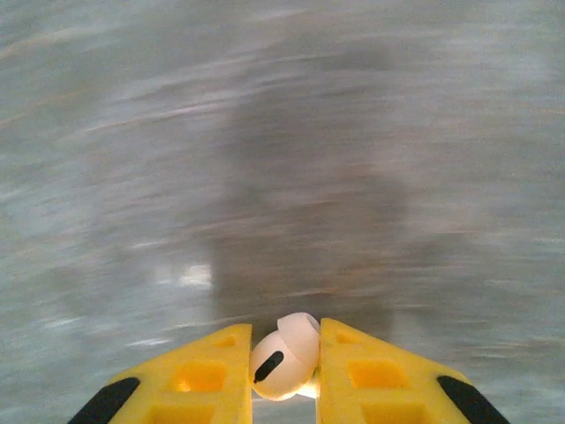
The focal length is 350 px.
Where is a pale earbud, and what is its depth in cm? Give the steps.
Position in the image: (283, 362)
Endpoints: (258, 392), (317, 322)
Apparent span = sqrt((317 - 258)**2 + (392 - 322)**2) = 92 px
Real span ~ 2.2 cm
Distance = focal length * real span / apparent span = 350 * 2.2 / 92 = 8.4 cm
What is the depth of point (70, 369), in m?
0.105
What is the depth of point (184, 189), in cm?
8.4
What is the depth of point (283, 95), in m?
0.076
